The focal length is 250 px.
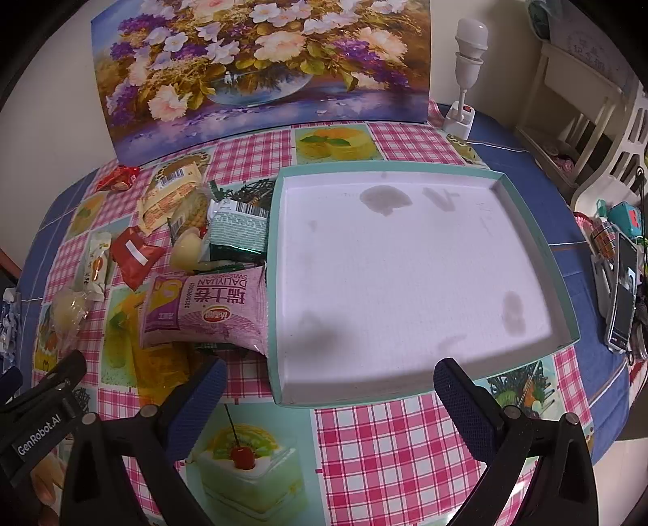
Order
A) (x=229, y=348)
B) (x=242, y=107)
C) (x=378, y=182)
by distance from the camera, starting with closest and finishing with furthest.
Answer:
1. (x=229, y=348)
2. (x=378, y=182)
3. (x=242, y=107)

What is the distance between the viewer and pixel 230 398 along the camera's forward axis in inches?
6.81

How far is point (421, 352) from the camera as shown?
18.4 centimetres

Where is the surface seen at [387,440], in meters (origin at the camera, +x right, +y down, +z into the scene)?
(0.044, 0.116, 0.155)

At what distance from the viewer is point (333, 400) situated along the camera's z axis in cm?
17.1

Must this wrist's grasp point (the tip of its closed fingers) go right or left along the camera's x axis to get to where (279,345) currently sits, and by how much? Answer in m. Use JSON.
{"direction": "left", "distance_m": 0.038}

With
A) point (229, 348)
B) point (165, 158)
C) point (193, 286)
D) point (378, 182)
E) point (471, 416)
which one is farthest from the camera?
point (165, 158)

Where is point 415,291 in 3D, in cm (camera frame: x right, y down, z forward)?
(7.6, 0.5, 20.7)

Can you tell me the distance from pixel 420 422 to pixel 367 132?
37.9cm

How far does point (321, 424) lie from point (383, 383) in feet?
0.18

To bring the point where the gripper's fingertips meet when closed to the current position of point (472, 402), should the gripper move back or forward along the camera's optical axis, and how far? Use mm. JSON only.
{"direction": "back", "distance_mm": 60}

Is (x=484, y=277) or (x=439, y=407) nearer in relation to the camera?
(x=439, y=407)

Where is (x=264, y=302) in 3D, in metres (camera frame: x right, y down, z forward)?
(-0.045, 0.012, 0.172)

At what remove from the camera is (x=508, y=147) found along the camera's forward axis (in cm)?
33.3

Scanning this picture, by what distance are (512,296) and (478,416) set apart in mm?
196

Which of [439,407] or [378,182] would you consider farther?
[378,182]

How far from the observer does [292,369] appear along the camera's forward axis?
0.18m

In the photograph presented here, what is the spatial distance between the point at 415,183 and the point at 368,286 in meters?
0.15

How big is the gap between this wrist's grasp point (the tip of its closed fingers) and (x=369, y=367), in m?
0.07

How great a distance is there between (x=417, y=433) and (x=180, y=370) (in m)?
0.19

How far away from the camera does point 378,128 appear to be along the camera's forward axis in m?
0.33

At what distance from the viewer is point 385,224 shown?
24.0cm

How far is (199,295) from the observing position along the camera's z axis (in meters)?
0.15

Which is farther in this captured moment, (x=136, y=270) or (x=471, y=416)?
(x=136, y=270)

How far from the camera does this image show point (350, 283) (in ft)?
0.70

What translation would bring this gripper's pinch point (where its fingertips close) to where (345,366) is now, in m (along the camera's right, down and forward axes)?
(0.012, 0.026, 0.053)

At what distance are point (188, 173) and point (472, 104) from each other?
601 mm
